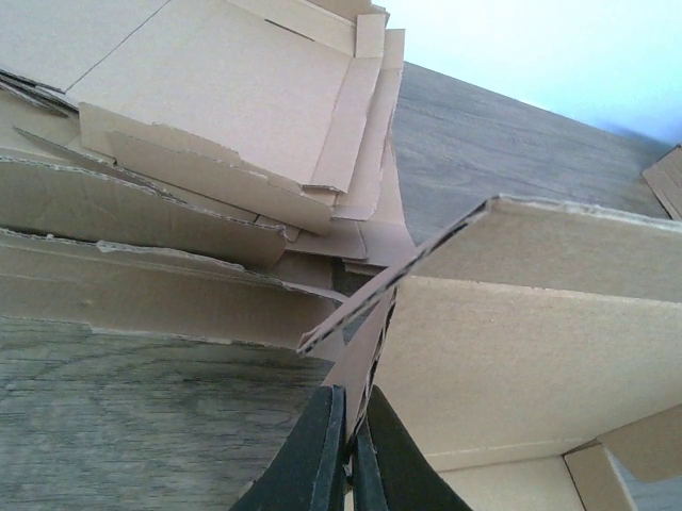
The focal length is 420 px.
greater camera distance (the surface at (358, 383), the surface at (99, 144)) = The surface at (99, 144).
the surface at (168, 308) range from camera = 7.6 inches.
lens-to-surface at (605, 268) distance = 3.5 inches.
the surface at (117, 229) camera range = 7.7 inches.
farther from viewpoint the surface at (501, 490) vs the surface at (366, 69) = The surface at (366, 69).
the surface at (501, 490) → the surface at (168, 308) length = 7.5 inches.
